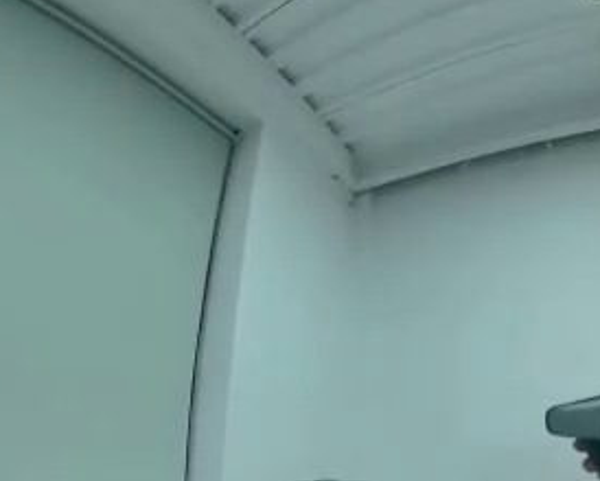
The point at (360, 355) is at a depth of 2.14 metres.
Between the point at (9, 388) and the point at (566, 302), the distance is 2.55 metres.
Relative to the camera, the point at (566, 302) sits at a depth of 1.55 metres.
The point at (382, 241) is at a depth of 2.46 metres.
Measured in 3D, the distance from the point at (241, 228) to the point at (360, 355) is 1.21 metres.
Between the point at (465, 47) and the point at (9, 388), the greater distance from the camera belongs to the point at (465, 47).
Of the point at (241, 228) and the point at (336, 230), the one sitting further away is the point at (336, 230).
